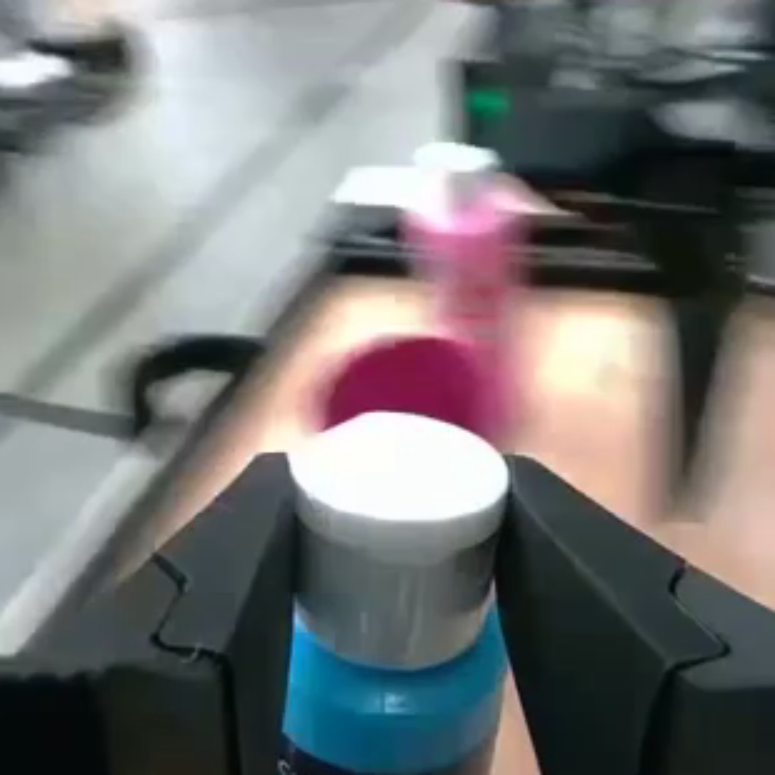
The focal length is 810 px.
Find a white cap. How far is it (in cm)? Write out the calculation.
Position in the image: (401, 476)
Opposite edges: (400, 413), (400, 666)
Apparent size = 666 - 413 = 253 px
True size: about 3.2 cm
Distance = focal length * true size / apparent size = 810 * 3.2 / 253 = 10.2 cm
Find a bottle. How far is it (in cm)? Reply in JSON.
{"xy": [396, 666], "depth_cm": 9.6}
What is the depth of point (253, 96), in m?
3.701
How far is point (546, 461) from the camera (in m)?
0.452
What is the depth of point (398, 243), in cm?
64.0
